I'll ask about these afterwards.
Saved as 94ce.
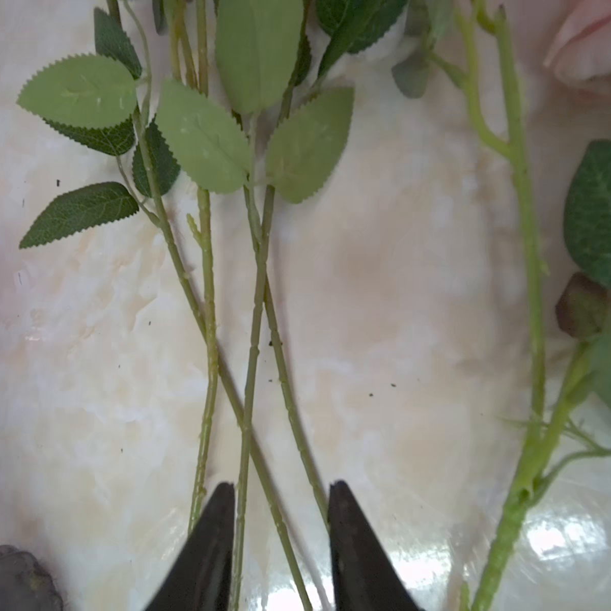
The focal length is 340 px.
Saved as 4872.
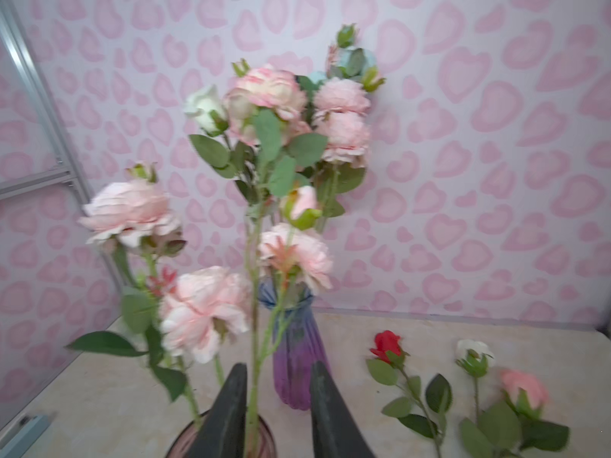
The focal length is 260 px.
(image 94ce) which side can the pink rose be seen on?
right
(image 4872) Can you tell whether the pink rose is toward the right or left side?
left
